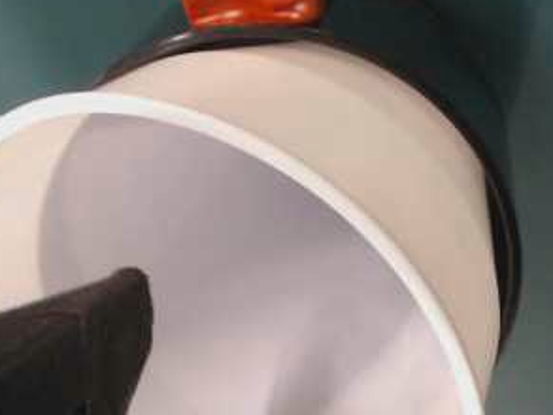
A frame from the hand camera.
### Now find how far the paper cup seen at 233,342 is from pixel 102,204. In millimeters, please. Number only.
34

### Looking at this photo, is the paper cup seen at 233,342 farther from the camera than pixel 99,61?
no

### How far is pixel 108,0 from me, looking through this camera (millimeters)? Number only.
227

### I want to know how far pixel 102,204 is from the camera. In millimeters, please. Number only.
181

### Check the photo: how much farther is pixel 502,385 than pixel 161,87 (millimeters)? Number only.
106

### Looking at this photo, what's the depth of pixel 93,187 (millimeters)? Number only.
179

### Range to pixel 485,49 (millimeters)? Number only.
219

